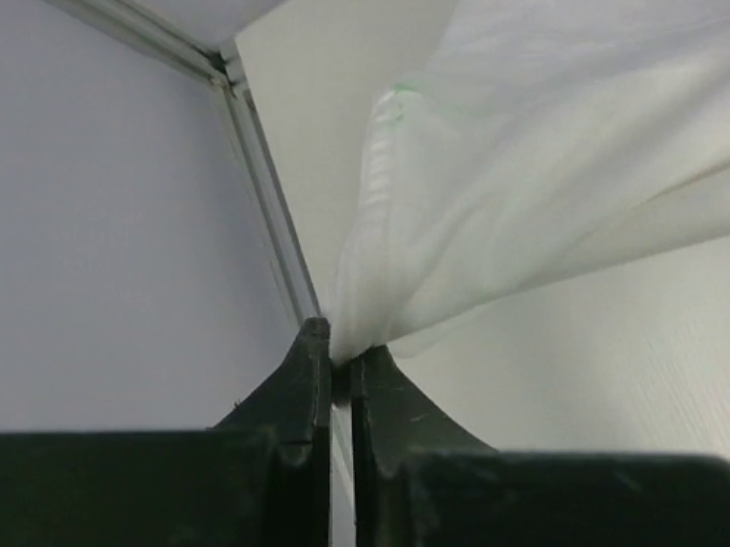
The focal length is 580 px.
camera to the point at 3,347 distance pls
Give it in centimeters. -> About 32.7 centimeters.
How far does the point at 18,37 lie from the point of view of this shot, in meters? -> 0.429 meters, roughly.
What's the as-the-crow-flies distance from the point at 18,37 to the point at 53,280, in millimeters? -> About 205 millimeters.
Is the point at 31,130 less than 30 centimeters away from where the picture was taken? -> Nope
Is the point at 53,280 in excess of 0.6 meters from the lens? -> Nope
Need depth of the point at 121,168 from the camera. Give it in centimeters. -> The point at 121,168 sits about 48.2 centimeters away.
